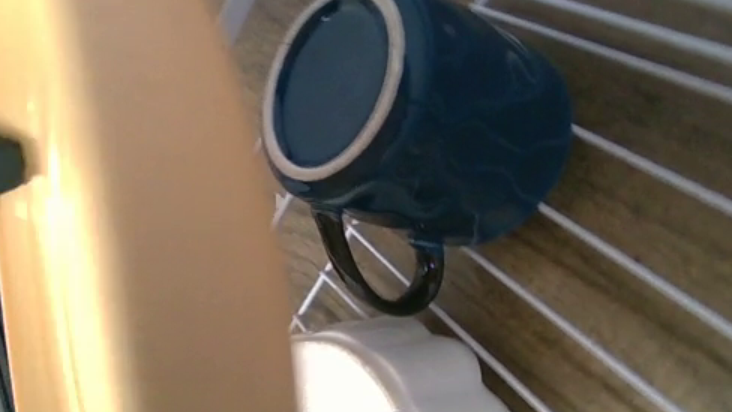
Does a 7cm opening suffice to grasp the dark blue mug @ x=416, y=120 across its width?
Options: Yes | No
No
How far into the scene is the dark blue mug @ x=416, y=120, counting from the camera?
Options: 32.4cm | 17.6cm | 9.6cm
17.6cm
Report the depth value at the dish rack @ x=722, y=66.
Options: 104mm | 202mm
202mm
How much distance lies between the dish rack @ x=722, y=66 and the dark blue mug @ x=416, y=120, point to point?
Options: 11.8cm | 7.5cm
11.8cm
